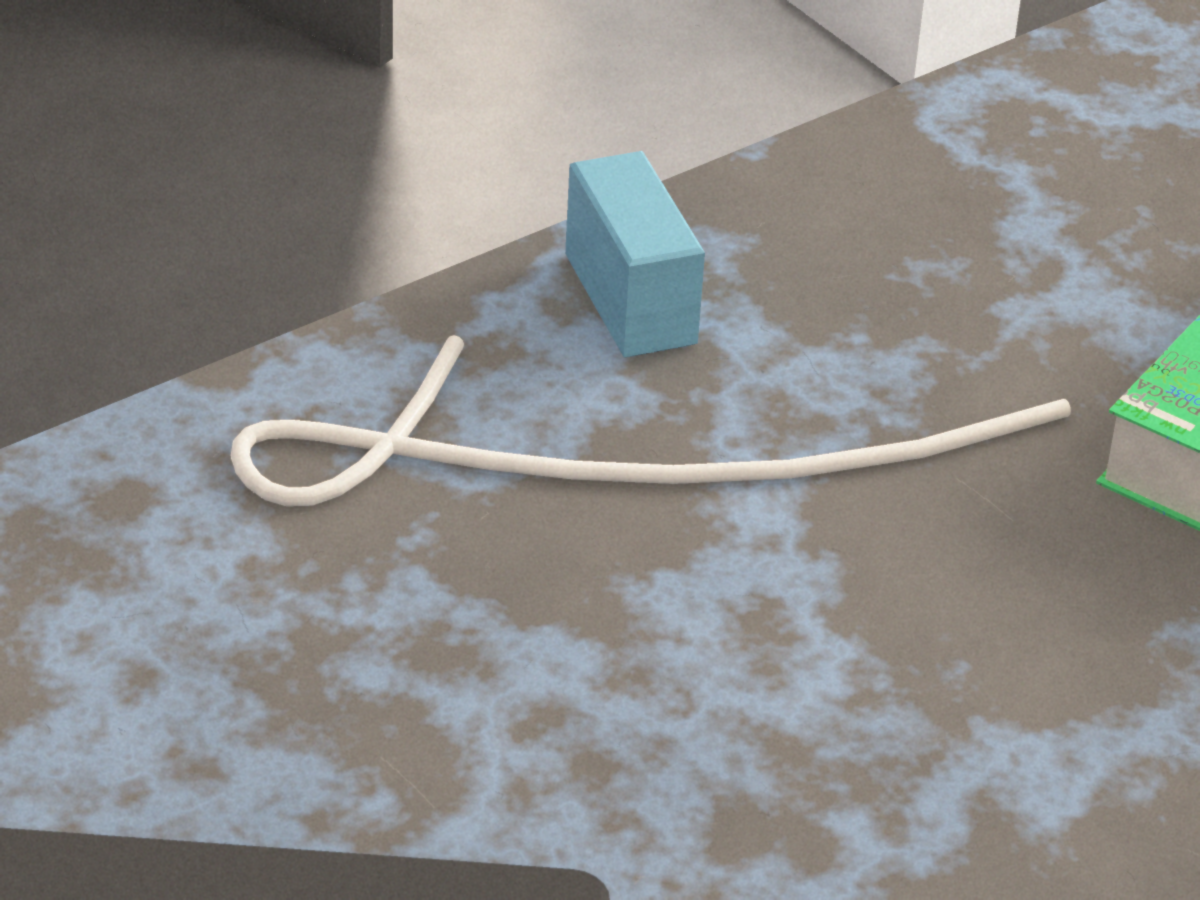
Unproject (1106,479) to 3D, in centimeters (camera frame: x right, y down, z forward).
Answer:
(13.2, 0.8, 89.9)

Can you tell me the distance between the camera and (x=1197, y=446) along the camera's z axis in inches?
34.39

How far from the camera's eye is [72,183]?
2303mm

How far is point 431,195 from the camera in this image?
2.311 m

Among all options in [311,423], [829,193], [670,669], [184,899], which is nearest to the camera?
[184,899]

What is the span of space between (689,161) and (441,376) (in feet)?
4.769

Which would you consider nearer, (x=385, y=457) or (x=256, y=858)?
(x=256, y=858)

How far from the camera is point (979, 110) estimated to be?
3.375 feet

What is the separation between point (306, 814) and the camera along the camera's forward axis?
2.614 ft

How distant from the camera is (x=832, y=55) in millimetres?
2461

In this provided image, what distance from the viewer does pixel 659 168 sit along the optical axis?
234.6cm

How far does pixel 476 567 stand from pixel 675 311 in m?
0.104

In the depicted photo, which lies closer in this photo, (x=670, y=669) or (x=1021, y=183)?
(x=670, y=669)

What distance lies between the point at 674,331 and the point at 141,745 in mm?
201

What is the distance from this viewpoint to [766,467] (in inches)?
35.11

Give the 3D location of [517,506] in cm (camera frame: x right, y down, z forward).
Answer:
(-2.1, 1.4, 88.3)

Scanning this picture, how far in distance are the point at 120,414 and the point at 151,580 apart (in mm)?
65

